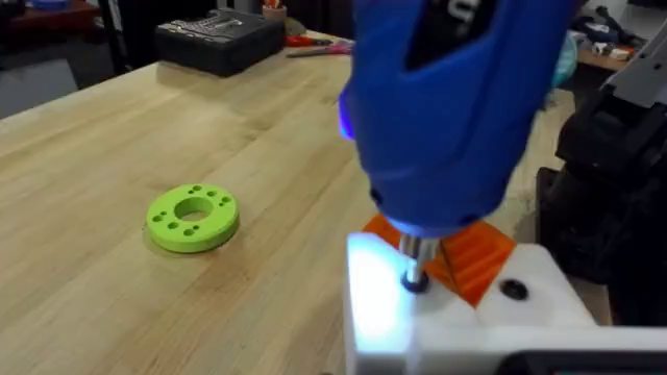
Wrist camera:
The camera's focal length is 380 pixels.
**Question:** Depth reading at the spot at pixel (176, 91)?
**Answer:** The depth is 64.4 cm.

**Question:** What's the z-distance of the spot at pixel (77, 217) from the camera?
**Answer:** Depth: 39.1 cm.

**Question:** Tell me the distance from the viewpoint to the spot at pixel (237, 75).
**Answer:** I'd estimate 72.0 cm.

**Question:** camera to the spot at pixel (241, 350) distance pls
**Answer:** Its depth is about 29.6 cm.

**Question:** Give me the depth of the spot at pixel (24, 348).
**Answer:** About 28.1 cm from the camera.

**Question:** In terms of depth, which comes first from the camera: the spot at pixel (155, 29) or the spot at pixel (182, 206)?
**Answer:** The nearer one is the spot at pixel (182, 206).

